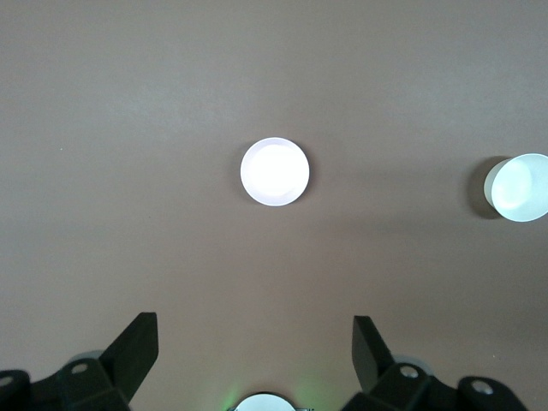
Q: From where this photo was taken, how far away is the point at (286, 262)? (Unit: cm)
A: Roughly 65.4 cm from the viewpoint.
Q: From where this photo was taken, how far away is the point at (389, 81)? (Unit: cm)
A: Roughly 58.2 cm from the viewpoint.
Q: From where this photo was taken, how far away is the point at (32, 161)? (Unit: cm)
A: Roughly 63.3 cm from the viewpoint.
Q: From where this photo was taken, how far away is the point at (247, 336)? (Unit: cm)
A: Roughly 68.7 cm from the viewpoint.
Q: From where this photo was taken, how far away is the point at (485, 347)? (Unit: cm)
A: Roughly 67.1 cm from the viewpoint.
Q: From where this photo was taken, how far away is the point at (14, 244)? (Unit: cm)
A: Roughly 66.7 cm from the viewpoint.
